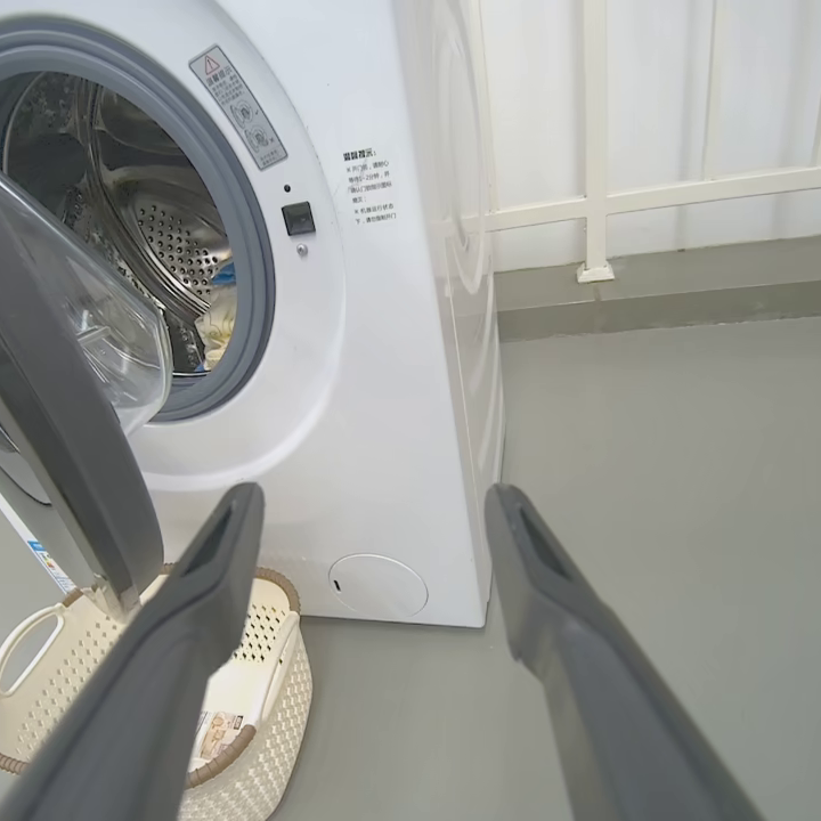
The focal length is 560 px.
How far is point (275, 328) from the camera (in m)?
0.463
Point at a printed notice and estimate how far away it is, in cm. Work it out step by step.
Pixel: (370, 169)
Endpoints: (365, 149), (374, 222)
Size in pixels = √((374 - 365)² + (222 - 149)²) = 74 px
Physical size ≈ 4.5 cm
Depth = focal length · physical size / size in pixels = 560 · 4.5 / 74 = 34.1 cm
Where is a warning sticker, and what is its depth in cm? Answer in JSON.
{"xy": [212, 66], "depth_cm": 36.1}
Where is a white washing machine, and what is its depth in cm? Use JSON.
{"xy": [243, 129], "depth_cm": 37.9}
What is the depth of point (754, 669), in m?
0.507
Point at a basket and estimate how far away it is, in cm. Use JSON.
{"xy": [227, 790], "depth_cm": 40.5}
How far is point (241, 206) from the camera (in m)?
0.406
